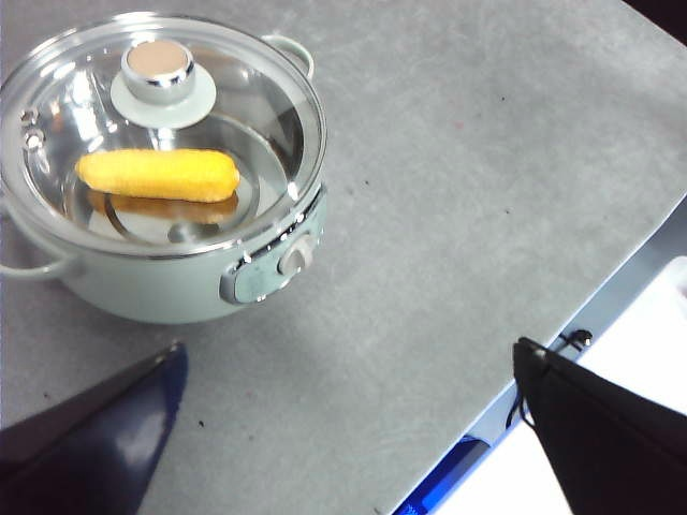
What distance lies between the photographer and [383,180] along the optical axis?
0.553m

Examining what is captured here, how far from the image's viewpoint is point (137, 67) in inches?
12.47

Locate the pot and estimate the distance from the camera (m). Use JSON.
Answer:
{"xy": [171, 280], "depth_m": 0.342}

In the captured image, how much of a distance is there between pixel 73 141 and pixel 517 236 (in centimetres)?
44.2

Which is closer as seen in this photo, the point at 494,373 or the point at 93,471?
the point at 93,471

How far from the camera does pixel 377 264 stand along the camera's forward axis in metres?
0.501

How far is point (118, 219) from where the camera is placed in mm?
418

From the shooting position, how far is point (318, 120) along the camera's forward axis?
0.403 m

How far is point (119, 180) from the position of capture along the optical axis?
398 mm

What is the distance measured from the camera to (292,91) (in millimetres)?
419

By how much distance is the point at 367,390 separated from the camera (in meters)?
0.438

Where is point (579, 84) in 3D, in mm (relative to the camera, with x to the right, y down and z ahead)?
(318, -244, 686)

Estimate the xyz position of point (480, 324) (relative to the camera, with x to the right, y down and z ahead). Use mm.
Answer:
(128, 66, 486)

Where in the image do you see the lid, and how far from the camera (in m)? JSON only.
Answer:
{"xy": [162, 118], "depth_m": 0.332}

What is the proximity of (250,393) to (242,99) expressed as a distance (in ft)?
0.859

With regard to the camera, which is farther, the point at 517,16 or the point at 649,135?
the point at 517,16

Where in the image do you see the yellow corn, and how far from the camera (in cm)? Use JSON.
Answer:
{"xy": [160, 173], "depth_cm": 39.5}

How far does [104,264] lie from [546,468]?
39.6 cm

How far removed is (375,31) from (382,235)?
13.01 inches

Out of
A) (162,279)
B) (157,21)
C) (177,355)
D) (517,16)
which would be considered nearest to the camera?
(177,355)
